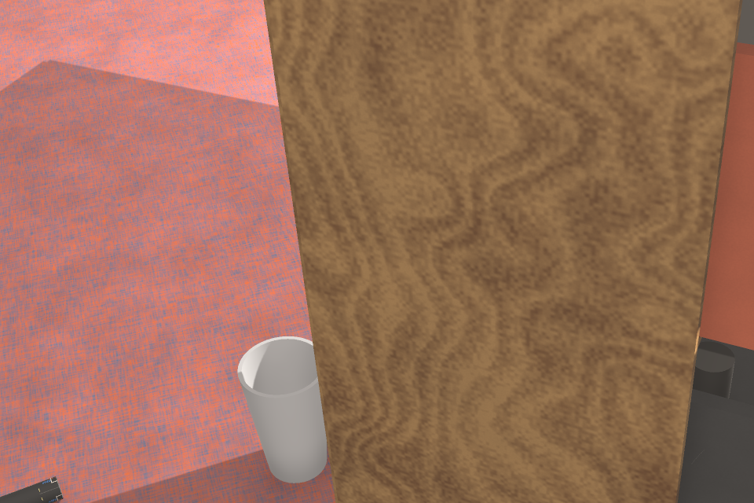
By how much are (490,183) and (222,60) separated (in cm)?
102.7

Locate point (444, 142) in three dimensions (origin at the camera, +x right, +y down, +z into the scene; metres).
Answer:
(0.027, -0.044, 0.469)

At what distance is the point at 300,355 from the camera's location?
87.0 centimetres

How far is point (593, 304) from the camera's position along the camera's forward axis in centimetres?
48.2

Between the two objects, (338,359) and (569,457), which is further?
(338,359)

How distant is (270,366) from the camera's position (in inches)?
34.40

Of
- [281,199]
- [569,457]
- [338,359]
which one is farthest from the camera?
[281,199]

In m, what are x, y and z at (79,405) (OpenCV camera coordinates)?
(-0.251, 0.130, 0.969)

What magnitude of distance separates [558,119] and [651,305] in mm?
90

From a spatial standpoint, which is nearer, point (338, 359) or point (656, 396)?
point (656, 396)

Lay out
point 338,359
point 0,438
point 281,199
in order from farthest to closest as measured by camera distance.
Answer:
point 281,199, point 0,438, point 338,359

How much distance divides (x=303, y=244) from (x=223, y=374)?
18.38 inches

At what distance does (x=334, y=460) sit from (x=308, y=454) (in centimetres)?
23.5

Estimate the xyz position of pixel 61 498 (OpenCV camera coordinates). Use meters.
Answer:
(-0.242, 0.189, 0.882)

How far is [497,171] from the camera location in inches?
18.31

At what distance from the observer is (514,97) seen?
441 mm

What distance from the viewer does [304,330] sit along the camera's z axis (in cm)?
102.5

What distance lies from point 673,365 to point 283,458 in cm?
44.2

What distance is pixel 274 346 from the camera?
34.12 inches

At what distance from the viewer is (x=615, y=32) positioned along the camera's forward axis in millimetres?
405

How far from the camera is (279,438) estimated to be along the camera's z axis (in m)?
0.848

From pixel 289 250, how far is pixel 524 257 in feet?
2.142

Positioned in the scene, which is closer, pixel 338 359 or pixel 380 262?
pixel 380 262
